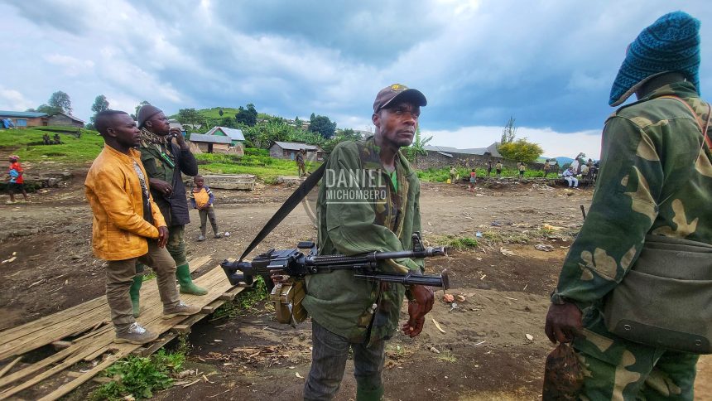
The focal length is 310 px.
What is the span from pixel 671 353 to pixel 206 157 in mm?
37834

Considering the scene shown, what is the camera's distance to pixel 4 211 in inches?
411

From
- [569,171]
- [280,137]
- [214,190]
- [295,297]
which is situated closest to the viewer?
[295,297]

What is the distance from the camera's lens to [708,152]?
4.77 ft

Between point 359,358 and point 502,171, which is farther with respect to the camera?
point 502,171

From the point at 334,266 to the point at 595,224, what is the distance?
1.38m

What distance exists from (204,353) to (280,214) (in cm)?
251

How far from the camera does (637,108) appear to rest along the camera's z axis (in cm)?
149

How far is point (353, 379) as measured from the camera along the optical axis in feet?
10.3

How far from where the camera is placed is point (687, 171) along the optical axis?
141 cm

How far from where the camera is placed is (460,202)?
14.1 metres

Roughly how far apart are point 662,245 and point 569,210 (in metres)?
12.7

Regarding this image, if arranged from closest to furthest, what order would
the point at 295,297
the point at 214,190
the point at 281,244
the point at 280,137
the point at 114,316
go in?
the point at 295,297 < the point at 114,316 < the point at 281,244 < the point at 214,190 < the point at 280,137

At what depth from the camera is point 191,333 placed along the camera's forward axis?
4.22 meters

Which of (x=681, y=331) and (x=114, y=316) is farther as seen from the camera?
(x=114, y=316)

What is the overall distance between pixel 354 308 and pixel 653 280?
1.50 m

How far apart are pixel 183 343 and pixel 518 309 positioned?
475 centimetres

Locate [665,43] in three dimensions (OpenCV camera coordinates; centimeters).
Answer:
(156, -79, 157)

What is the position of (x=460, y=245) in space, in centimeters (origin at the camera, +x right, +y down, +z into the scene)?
(248, 107, 739)

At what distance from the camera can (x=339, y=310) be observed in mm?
1950

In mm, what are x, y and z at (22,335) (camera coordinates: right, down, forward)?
(-3704, 1504, 3467)

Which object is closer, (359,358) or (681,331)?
(681,331)

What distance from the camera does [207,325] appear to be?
4.45m
